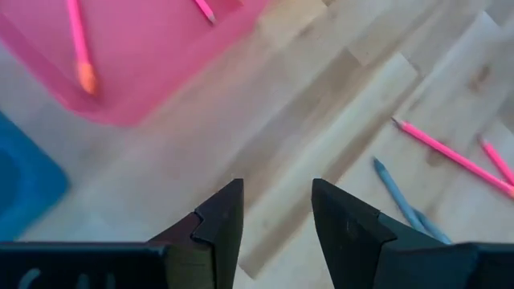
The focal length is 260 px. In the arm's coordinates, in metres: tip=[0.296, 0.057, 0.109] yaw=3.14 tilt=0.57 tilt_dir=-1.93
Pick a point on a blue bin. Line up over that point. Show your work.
Blue bin: pixel (33, 177)
Where the gripper would land: (241, 193)
Gap right in the image: about -0.159 m
Gap up in the image: about 0.013 m
Image right, in the arm's axes = (cos(yaw), sin(yaw)) = (cos(3.14), sin(3.14)) = (-1.000, 0.002)
Image up, in the arm's axes = (-sin(yaw), cos(yaw)) = (-0.002, -1.000)
Move = gap right * image right + gap up * image up = -0.159 * (-1.000, 0.002) + 0.013 * (-0.002, -1.000) = (0.159, -0.013) m
Goal = tip + move = (0.296, 0.057) + (0.159, -0.013) = (0.455, 0.044) m
Distance to move = sqrt(0.159^2 + (-0.013)^2) = 0.160 m
Lined up to begin with (within 0.02 m)? 0.160 >= 0.02, so no
